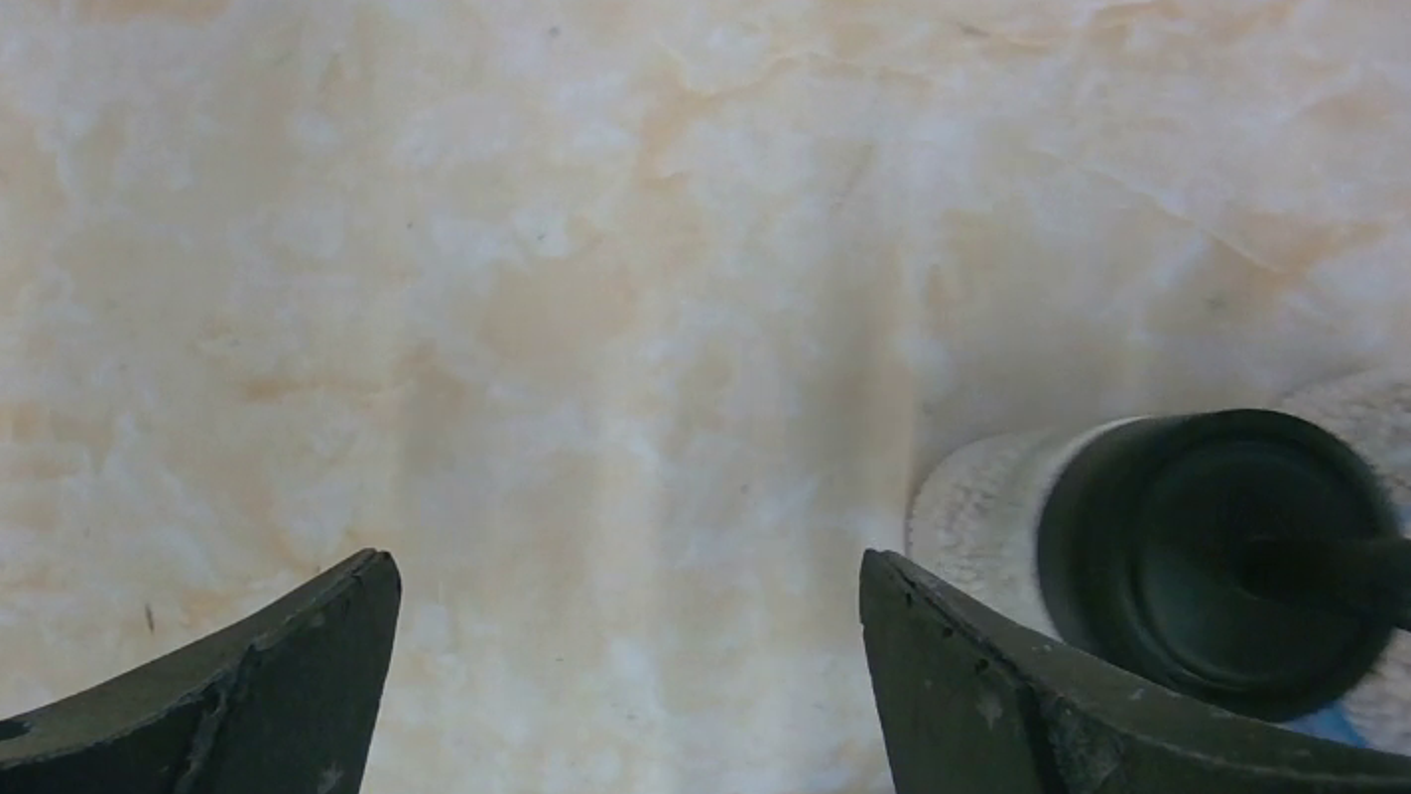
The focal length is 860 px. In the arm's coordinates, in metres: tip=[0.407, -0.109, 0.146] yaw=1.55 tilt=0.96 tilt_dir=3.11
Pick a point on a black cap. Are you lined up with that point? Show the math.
Black cap: pixel (1187, 487)
Going straight down, the gripper lands at: (621, 561)
Error right in the picture: about 0.109 m
Error up in the picture: about 0.016 m
Picture right, in the arm's axes = (cos(yaw), sin(yaw)) = (cos(1.55), sin(1.55)) = (0.021, 1.000)
Picture up, in the arm's axes = (-sin(yaw), cos(yaw)) = (-1.000, 0.021)
Move = error right * picture right + error up * picture up = 0.109 * (0.021, 1.000) + 0.016 * (-1.000, 0.021) = (-0.014, 0.109) m
Goal = tip + move = (0.407, -0.109) + (-0.014, 0.109) = (0.393, 0.000) m
Distance to move = sqrt((-0.014)^2 + 0.109^2) = 0.110 m
Lined up (within 0.02 m)? 0.110 >= 0.02, so no
